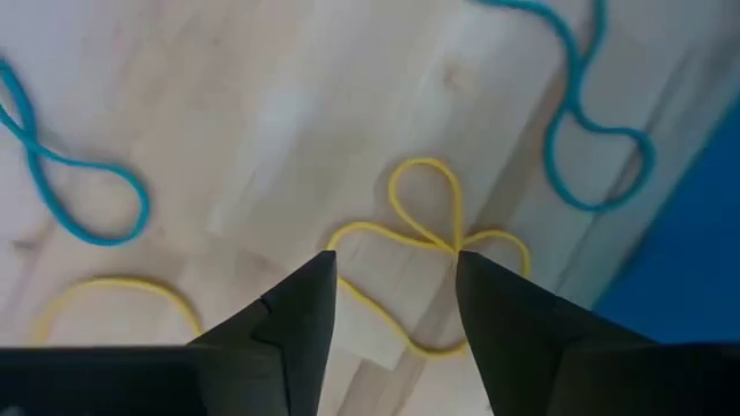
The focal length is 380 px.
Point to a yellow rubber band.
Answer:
[435, 240]

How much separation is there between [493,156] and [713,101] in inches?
3.70

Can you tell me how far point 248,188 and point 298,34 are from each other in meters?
0.056

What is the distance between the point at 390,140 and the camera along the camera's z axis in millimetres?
136

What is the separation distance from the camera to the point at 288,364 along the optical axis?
61 millimetres

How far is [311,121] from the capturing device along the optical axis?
13.2 centimetres

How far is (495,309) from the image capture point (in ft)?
0.267

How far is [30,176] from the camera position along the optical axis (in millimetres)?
124

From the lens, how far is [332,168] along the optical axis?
0.135 m

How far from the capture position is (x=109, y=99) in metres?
0.123

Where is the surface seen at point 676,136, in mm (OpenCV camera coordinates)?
(123, -28, 148)

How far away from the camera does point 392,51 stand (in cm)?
13.2

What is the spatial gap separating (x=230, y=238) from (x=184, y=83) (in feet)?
0.180

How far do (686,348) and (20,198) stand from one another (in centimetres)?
17.3

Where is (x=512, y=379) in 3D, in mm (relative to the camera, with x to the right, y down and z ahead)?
(29, 34, 75)
